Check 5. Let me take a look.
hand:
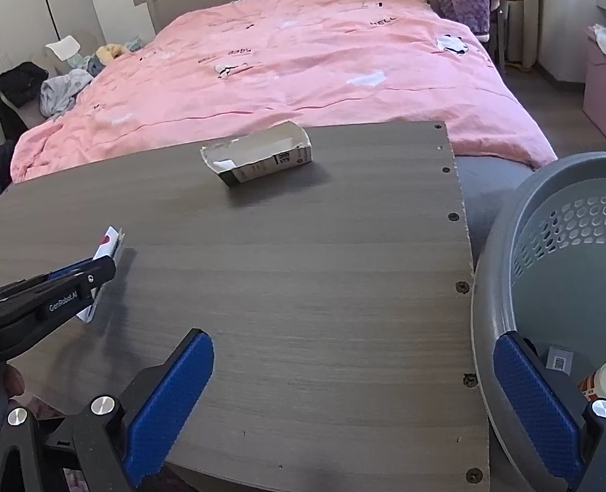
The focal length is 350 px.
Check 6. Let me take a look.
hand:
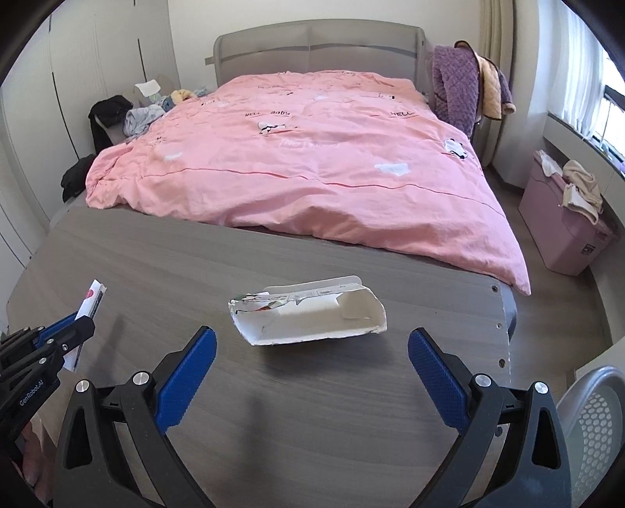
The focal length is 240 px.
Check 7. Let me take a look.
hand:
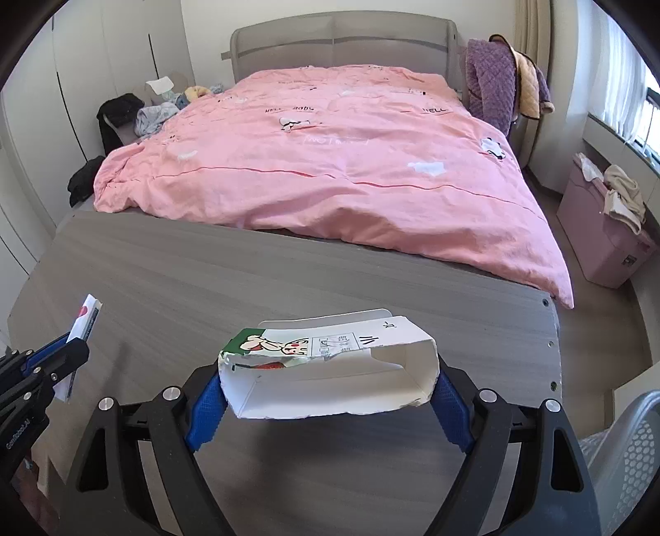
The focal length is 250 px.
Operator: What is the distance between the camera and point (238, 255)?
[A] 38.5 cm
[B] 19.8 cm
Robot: B
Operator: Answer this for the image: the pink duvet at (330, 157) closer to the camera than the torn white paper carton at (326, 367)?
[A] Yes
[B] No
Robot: B
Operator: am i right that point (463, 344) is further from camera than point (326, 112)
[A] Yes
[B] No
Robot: B
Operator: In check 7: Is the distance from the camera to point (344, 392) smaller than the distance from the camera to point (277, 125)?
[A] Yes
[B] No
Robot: A
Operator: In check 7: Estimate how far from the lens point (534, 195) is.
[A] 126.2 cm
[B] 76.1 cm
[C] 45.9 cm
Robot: A
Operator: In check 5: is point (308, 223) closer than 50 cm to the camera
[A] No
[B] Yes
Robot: B
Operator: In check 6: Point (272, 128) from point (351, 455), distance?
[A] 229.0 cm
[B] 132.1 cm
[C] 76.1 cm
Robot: C
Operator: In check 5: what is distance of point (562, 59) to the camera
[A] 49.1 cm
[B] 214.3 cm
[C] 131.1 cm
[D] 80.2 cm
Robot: C
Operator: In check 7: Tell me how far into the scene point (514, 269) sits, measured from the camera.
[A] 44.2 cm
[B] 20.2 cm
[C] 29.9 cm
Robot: C
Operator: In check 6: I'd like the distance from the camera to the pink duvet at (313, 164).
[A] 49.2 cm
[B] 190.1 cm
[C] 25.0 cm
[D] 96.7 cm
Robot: A
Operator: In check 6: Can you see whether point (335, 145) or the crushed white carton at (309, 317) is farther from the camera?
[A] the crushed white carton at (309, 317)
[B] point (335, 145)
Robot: B
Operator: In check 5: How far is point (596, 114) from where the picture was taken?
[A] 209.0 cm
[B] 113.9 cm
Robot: B
